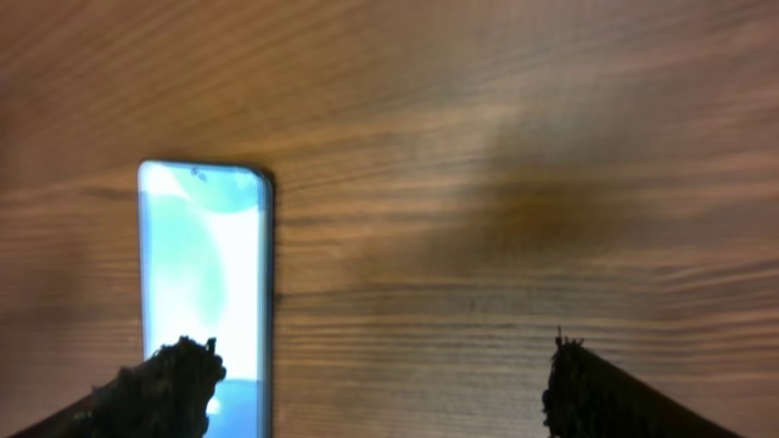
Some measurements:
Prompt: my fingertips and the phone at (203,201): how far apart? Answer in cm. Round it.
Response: It's 13 cm.

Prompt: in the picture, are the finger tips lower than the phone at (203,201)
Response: Yes.

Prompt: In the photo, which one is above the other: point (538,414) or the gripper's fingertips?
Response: The gripper's fingertips appear above point (538,414) in the photo.

